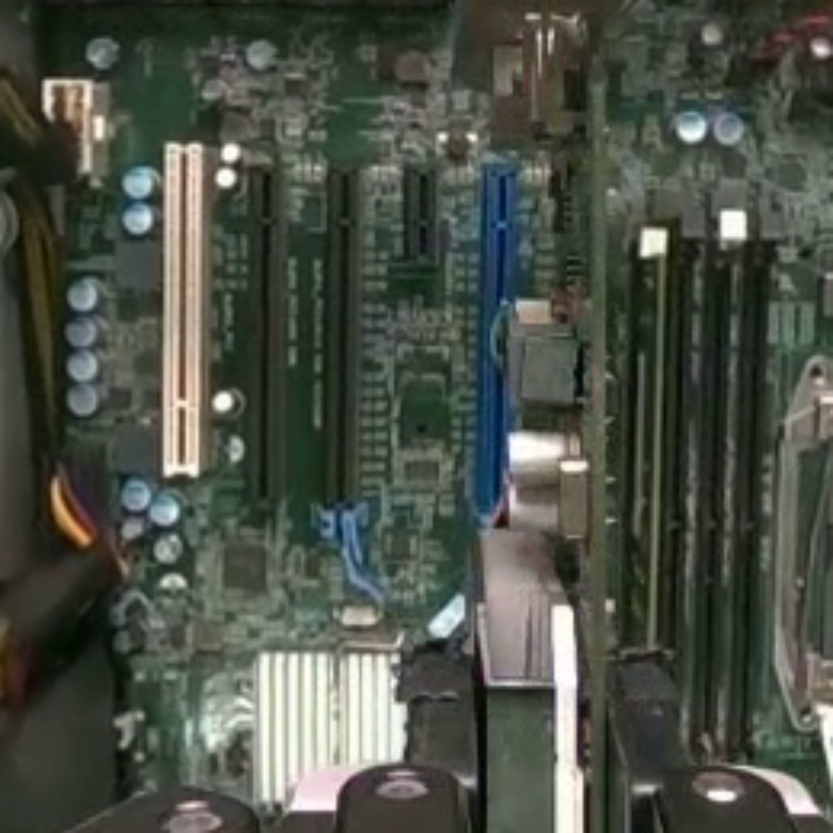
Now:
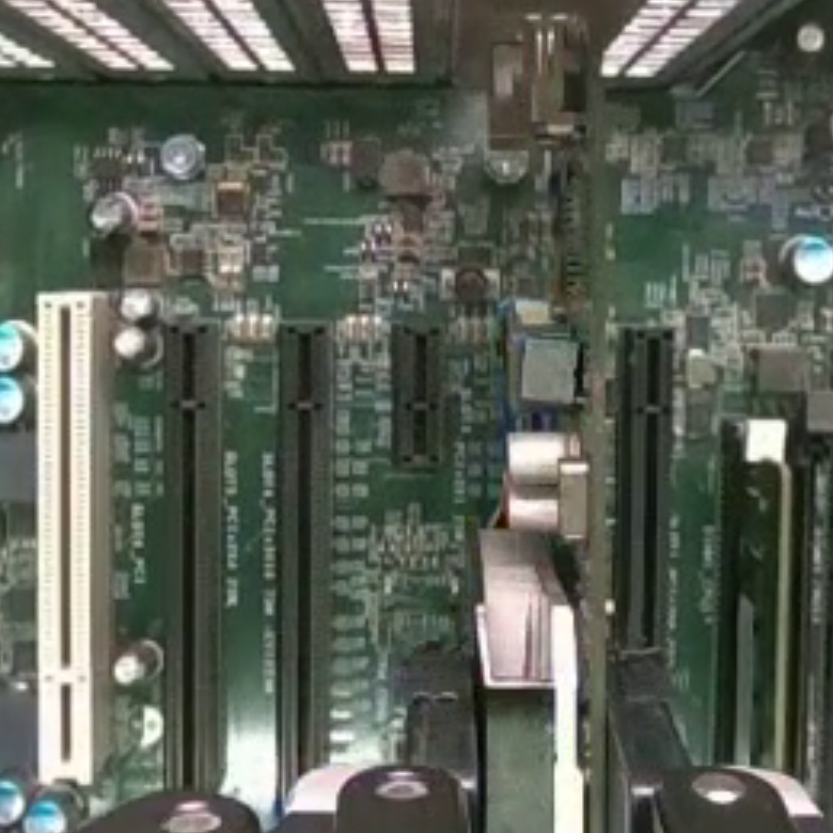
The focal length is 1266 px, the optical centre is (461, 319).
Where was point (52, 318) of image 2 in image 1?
[175, 161]
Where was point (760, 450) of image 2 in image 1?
[650, 249]
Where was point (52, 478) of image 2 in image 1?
[173, 272]
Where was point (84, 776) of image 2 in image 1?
[193, 474]
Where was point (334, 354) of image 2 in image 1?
[364, 190]
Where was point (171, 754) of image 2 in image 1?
[250, 471]
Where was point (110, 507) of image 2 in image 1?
[210, 296]
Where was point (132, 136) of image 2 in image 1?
[227, 41]
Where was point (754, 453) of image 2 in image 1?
[646, 252]
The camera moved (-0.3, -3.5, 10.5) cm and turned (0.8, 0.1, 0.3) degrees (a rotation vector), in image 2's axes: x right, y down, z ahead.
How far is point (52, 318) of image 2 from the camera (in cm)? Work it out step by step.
In image 1: (175, 161)
Lens distortion: small
Corrected for the turn = (175, 161) rotated by (-0.8, -0.1, -0.3) degrees = (172, 180)
Parallax in y = 180 − 318 = -138 px
Pixels from centre = 180 − 319 = -139 px
Depth = (focal length × move down − pixels from centre × move ahead) / parallax = (1266 × (-3.5) − (-139) × 10.5) / (-138) = (-4431 − (-1459.5)) / (-138) = -2971.5 / (-138) = 21.5 cm
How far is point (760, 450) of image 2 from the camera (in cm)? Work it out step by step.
In image 1: (650, 249)
Lens distortion: small
Corrected for the turn = (650, 249) rotated by (-0.8, -0.1, -0.3) degrees = (647, 266)
Parallax in y = 266 − 450 = -184 px
Pixels from centre = 266 − 319 = -53 px
Depth = (focal length × move down − pixels from centre × move ahead) / parallax = (1266 × (-3.5) − (-53) × 10.5) / (-184) = (-4431 − (-556.5)) / (-184) = -3874.5 / (-184) = 21.1 cm
